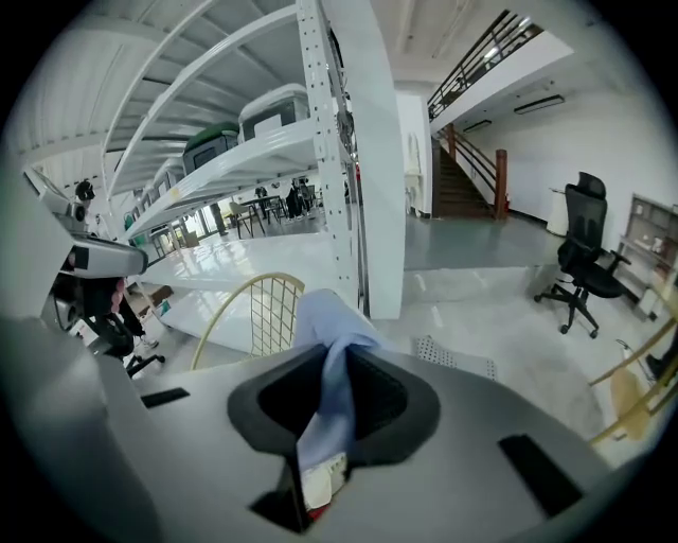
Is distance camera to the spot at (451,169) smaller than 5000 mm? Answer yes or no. Yes.
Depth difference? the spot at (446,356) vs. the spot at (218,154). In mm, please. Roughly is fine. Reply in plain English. The spot at (446,356) is farther from the camera than the spot at (218,154) by 267 mm.
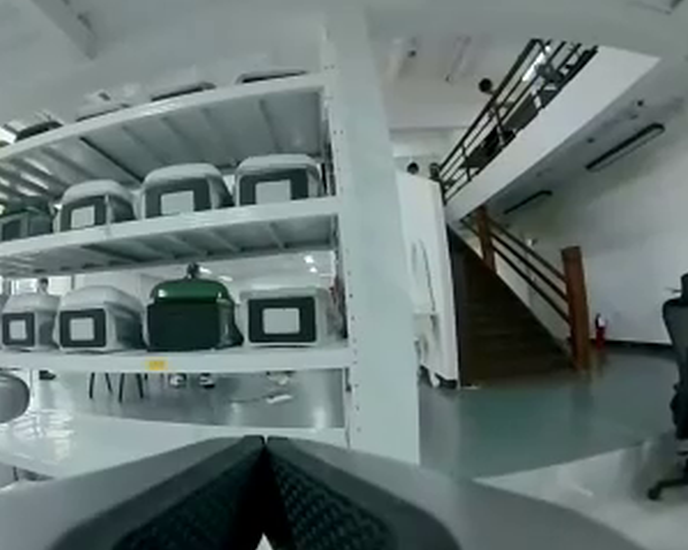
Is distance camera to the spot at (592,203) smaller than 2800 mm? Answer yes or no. No.
